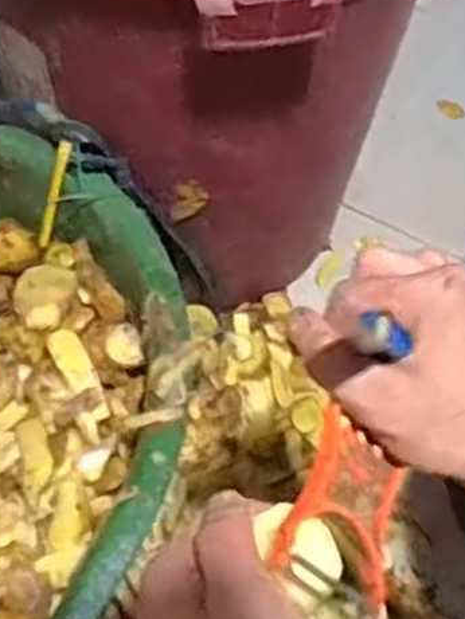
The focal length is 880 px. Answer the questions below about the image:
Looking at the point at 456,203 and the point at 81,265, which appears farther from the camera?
the point at 456,203

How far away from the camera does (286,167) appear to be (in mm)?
822

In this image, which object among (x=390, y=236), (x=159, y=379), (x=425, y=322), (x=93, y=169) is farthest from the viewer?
(x=390, y=236)

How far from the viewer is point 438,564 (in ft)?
2.99

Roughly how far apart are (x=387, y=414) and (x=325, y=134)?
517 mm

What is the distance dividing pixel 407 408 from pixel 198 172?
0.45 metres

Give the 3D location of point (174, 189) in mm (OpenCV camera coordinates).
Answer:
(-53, -108, 791)

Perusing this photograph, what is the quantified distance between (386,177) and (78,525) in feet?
2.09

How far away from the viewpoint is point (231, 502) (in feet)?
1.23

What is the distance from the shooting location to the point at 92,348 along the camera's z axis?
0.76 meters

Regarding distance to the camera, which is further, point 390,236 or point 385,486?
point 390,236

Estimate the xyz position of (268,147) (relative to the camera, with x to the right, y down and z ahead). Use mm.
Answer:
(31, -143, 764)

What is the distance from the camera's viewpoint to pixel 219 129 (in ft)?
2.38

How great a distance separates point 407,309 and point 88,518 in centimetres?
44.6

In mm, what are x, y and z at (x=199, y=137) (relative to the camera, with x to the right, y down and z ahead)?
(-27, -144, 729)

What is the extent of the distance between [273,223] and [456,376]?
0.59m

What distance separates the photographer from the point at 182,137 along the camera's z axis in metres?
0.73

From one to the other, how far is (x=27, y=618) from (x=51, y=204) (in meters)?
0.33

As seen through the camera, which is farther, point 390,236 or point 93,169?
point 390,236

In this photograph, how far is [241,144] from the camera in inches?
29.35

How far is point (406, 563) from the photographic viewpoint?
91.0cm

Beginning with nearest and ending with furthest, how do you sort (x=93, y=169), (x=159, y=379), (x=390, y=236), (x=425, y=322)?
(x=425, y=322) < (x=159, y=379) < (x=93, y=169) < (x=390, y=236)

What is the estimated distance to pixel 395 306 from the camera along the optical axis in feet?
1.24
